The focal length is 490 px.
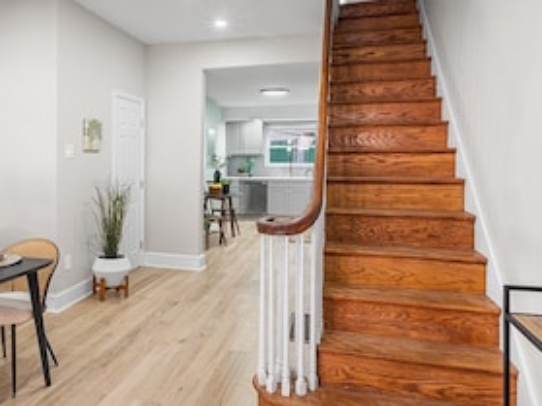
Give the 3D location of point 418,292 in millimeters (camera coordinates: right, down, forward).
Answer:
(754, 464, 2804)

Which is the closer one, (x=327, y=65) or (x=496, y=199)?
(x=496, y=199)

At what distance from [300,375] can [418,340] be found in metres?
0.64

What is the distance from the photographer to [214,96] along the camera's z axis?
883 centimetres

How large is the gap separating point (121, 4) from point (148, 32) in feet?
3.17

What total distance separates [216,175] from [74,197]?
199 inches

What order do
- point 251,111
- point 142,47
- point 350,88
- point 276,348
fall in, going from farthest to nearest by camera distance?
point 251,111 → point 142,47 → point 350,88 → point 276,348

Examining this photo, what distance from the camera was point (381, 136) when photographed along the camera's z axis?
11.7 ft

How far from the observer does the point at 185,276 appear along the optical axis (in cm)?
545

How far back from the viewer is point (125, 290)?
462cm

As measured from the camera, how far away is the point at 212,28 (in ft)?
17.0

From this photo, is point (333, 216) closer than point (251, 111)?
Yes

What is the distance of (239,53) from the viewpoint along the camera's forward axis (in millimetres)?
5695

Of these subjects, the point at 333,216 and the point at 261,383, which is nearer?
the point at 261,383

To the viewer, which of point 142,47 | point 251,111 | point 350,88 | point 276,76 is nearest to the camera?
point 350,88

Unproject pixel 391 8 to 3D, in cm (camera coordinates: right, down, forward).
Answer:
(111, -188, 476)

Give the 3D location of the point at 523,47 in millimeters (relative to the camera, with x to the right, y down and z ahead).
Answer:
(1092, -704, 2311)

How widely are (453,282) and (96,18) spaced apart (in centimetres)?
395

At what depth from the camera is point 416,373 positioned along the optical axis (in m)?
2.43

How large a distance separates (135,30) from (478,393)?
15.0ft

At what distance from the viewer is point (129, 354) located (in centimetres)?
327

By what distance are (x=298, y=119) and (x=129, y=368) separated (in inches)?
335

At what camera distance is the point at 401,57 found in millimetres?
4191
